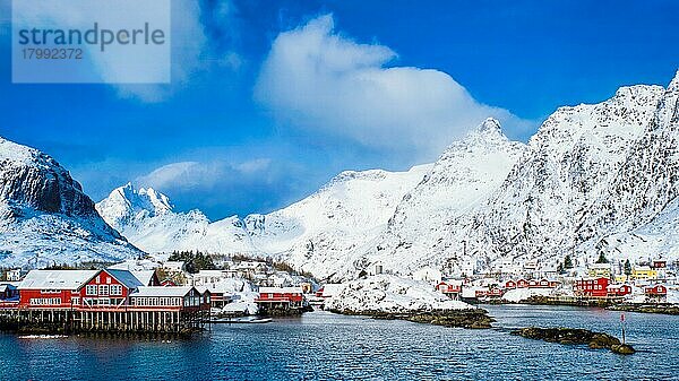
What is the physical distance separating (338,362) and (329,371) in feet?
18.5

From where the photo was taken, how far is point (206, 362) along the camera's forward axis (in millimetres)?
70562

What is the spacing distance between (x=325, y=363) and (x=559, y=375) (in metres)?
19.6

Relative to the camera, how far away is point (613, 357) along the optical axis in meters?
72.8

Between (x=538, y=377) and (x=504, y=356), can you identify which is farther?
(x=504, y=356)

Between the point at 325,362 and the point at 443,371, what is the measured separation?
11.0m

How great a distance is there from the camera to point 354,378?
62219 mm

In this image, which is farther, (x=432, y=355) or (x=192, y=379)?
(x=432, y=355)

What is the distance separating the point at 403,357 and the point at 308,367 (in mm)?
10997

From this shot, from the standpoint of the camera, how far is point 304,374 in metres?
63.9

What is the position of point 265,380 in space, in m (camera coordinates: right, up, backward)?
(-5.59, -14.33, -61.19)

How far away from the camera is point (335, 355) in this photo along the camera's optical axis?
76062mm

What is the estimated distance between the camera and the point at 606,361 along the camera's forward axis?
70.8 metres

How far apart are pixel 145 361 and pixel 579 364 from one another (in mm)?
37363

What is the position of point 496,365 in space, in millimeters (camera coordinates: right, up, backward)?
(13257, -14837, -68688)

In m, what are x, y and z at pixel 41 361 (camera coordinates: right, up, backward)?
(-26.09, -14.95, -71.06)

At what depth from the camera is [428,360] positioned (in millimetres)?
72750

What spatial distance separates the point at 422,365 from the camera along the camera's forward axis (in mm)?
69188

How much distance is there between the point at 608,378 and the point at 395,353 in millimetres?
22300

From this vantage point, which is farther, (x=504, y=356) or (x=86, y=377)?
(x=504, y=356)

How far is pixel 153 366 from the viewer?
67.2m
